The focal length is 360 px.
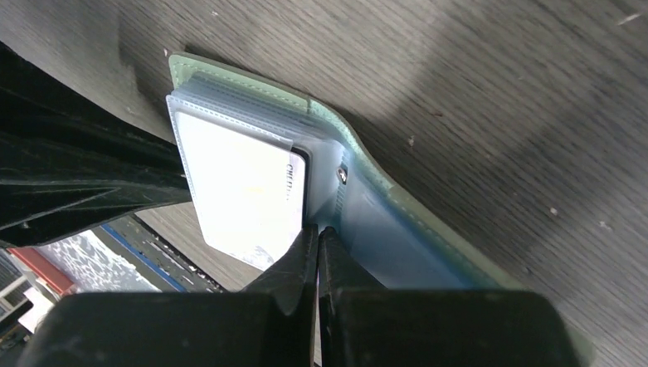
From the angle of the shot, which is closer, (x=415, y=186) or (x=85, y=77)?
(x=415, y=186)

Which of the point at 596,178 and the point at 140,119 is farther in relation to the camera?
the point at 140,119

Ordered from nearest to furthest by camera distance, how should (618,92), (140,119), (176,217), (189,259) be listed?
(618,92) < (140,119) < (176,217) < (189,259)

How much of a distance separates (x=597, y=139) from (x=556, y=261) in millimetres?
44

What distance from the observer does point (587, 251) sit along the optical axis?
0.10 meters

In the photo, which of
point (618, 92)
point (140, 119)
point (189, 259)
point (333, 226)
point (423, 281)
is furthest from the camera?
point (189, 259)

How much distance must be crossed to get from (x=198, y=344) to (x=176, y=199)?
0.492 feet

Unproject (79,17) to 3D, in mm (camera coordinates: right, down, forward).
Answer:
(-109, -74, 159)

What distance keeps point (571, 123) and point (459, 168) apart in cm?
3.1

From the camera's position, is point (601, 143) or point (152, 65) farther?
point (152, 65)

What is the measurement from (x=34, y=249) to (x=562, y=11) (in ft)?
2.62

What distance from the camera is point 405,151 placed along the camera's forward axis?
11.4 centimetres

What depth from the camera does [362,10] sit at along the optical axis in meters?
0.09

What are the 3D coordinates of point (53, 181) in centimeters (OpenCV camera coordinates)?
(-9.4, -0.1, 12.4)

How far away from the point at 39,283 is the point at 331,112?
93.1cm

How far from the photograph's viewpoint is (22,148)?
118mm

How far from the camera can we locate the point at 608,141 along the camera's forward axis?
0.274 ft

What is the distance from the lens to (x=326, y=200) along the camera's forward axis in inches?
5.13

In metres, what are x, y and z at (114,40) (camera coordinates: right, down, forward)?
(-0.091, -0.062, 0.156)

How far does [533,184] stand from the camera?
0.10m

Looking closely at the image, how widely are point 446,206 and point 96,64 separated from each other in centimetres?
17.5

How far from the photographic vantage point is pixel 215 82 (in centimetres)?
13.0

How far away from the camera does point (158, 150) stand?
0.521 ft
